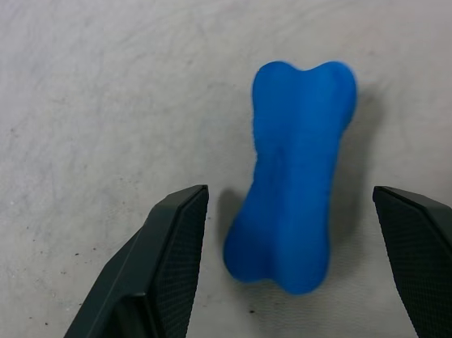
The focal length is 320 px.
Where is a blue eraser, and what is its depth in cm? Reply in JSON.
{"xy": [278, 238], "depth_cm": 9.1}
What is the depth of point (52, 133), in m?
0.138
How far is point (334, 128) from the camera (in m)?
0.097
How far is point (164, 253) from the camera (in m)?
0.064
